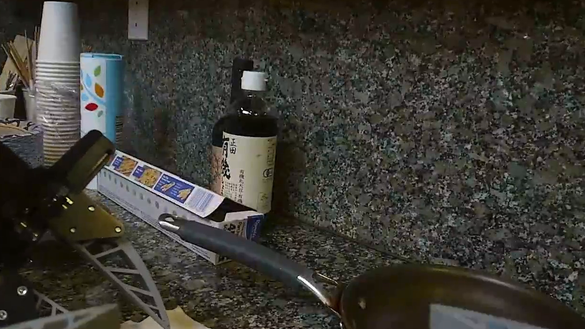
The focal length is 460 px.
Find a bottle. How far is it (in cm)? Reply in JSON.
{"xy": [247, 127], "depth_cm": 56.6}
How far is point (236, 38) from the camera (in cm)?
70.5
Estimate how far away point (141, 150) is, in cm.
93.9
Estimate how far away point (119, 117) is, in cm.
73.8
